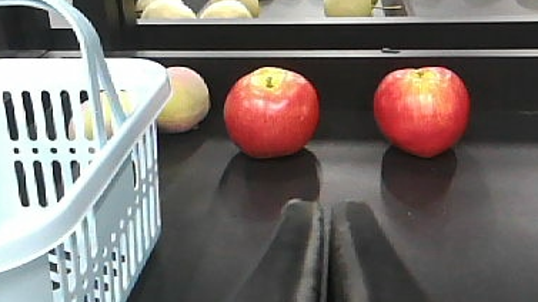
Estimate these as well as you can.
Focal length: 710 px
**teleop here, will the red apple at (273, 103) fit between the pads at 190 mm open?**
Yes.

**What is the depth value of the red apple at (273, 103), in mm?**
696 mm.

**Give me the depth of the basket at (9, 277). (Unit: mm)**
362 mm.

